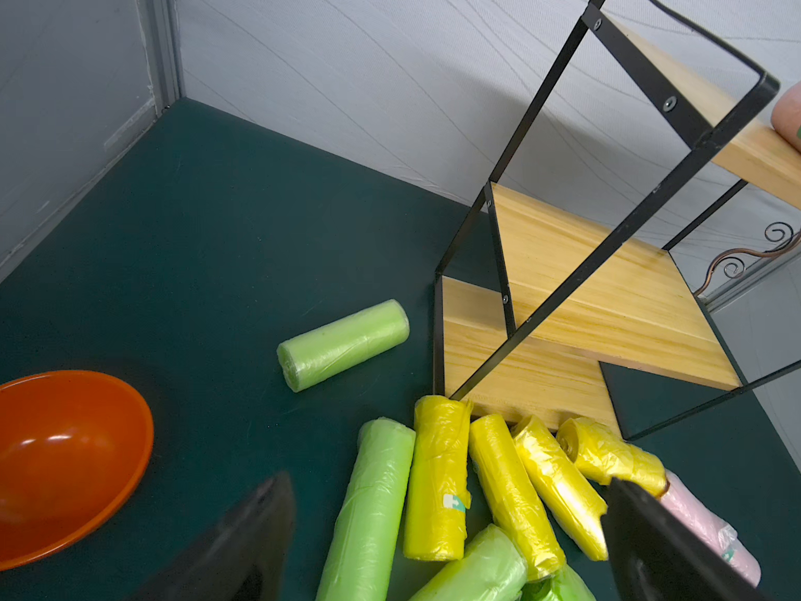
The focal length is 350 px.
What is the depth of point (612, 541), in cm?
9.0
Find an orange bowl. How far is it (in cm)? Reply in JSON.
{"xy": [55, 436], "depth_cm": 25.0}
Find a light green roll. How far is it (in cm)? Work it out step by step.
Pixel: (367, 525)
Edges: (338, 515), (398, 528)
Apparent span = √((398 - 338)² + (528 - 515)²) = 61 px
Actual span ≈ 5.1 cm
Depth = focal length · actual span / apparent span = 350 · 5.1 / 61 = 29.3 cm
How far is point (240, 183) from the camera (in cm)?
47.9
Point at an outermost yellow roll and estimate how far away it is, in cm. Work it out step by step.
Pixel: (436, 488)
Edges: (410, 476), (466, 481)
Apparent span = √((466 - 410)² + (481 - 476)²) = 56 px
Actual span ≈ 5.2 cm
Depth = focal length · actual span / apparent span = 350 · 5.2 / 56 = 32.5 cm
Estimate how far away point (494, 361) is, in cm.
31.0
